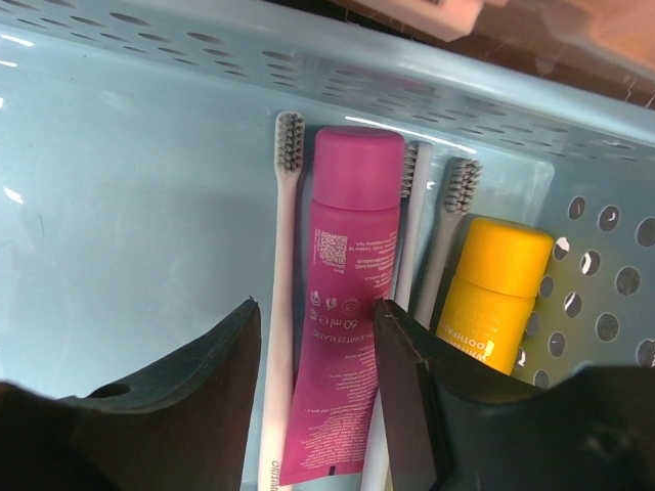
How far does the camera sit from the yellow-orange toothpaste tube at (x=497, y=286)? Estimated at 5.9 inches.
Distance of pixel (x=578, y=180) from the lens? It's about 5.9 inches away.
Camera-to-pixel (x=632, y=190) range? I'd say 5.0 inches.
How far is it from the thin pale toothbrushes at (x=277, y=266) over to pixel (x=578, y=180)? I'd say 4.3 inches.
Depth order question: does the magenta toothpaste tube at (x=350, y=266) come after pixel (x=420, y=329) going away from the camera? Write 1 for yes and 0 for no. 1
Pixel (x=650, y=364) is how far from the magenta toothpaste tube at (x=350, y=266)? Around 3.3 inches, point to point.
